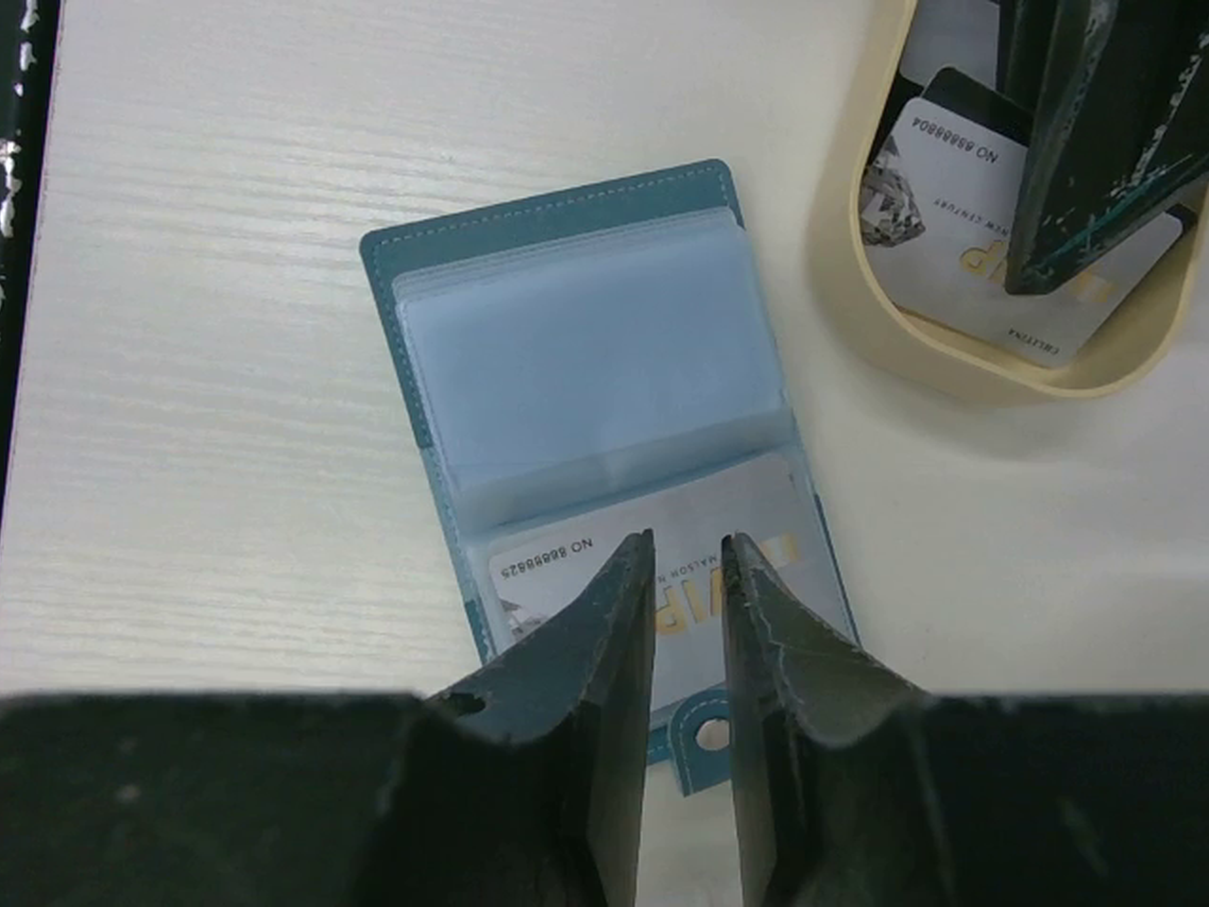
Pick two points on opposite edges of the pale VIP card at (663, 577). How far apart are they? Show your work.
Actual size ≈ 5.5 cm
Endpoints: (638, 497), (699, 690)
Size in pixels = √((699 − 638)² + (690 − 497)²) = 202 px
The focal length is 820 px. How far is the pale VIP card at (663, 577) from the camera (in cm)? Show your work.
Distance from the camera = focal length × actual size / size in pixels = 820 × 5.5 / 202 = 22.3 cm
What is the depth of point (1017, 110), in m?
0.219
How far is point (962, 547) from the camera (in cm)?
25.1
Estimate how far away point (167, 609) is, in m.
0.205
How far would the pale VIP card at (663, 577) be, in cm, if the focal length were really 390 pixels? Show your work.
Distance from the camera = focal length × actual size / size in pixels = 390 × 5.5 / 202 = 10.6 cm
